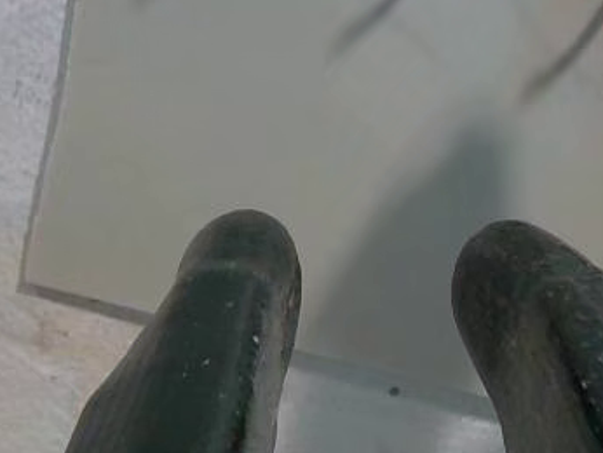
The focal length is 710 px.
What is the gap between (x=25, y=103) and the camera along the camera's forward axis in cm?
23.7

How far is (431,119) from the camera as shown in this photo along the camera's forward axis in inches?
9.18

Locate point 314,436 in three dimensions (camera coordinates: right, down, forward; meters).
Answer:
(0.005, 0.081, 0.280)

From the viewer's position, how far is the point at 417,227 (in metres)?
0.246

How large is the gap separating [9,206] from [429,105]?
149 millimetres

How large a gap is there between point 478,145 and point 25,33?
153mm

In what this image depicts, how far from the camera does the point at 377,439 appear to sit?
27.9 cm

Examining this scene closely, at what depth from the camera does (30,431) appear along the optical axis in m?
0.283

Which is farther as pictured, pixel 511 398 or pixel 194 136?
pixel 194 136

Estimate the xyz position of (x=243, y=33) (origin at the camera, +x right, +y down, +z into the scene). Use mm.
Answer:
(-19, -62, 226)

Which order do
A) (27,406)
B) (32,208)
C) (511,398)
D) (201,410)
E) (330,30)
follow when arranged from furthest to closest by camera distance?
(27,406)
(32,208)
(330,30)
(511,398)
(201,410)

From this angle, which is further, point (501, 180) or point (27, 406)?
point (27, 406)

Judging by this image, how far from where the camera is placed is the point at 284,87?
0.758 feet

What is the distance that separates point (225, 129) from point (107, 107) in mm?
40

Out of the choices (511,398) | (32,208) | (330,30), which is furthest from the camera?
(32,208)

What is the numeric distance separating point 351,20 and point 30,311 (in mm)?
155

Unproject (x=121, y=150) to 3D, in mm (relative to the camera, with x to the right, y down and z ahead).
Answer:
(-61, -26, 241)

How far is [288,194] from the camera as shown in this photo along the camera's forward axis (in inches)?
9.55

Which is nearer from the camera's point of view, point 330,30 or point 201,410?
point 201,410

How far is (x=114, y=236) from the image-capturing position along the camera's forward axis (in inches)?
9.90

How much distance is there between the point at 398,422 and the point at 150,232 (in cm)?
11.9

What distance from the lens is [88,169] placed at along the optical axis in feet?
0.800

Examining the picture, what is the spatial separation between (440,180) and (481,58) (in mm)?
43
